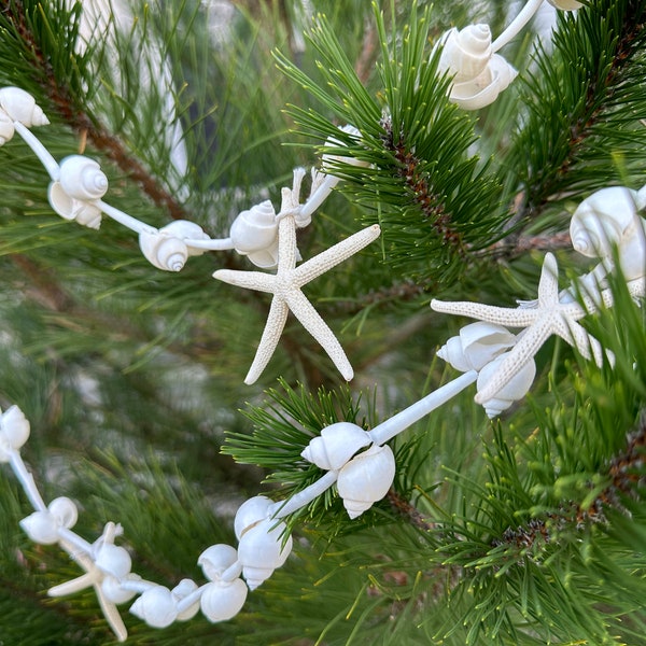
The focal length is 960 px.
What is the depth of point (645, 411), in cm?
25.4
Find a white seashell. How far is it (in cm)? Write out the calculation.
Location: (476, 346)
Opposite edges: (440, 357), (510, 333)
Size in the image = sqrt((510 - 440)**2 + (357 - 333)**2) = 74 px
True size ~ 2.4 cm
Distance from the camera = focal length * true size / size in the image = 960 * 2.4 / 74 = 31.1 cm
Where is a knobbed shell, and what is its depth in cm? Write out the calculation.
Location: (474, 67)
Opposite edges: (455, 28), (488, 104)
Size in the image = sqrt((488 - 455)**2 + (104 - 28)**2) = 83 px
True size ~ 2.8 cm
Distance from the camera = focal length * true size / size in the image = 960 * 2.8 / 83 = 32.4 cm
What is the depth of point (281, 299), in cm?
33.8
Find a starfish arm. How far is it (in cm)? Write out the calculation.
Location: (488, 312)
Opposite edges: (431, 304), (535, 319)
Size in the image = sqrt((535 - 431)**2 + (319 - 304)**2) = 105 px
True size ~ 3.3 cm
Distance from the camera = focal length * true size / size in the image = 960 * 3.3 / 105 = 30.2 cm
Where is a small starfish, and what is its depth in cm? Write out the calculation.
Location: (293, 292)
Opposite edges: (252, 382), (291, 191)
Size in the image = sqrt((291 - 252)**2 + (382 - 191)**2) = 195 px
True size ~ 6.8 cm
Distance from the camera = focal length * true size / size in the image = 960 * 6.8 / 195 = 33.5 cm
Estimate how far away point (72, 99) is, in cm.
40.3
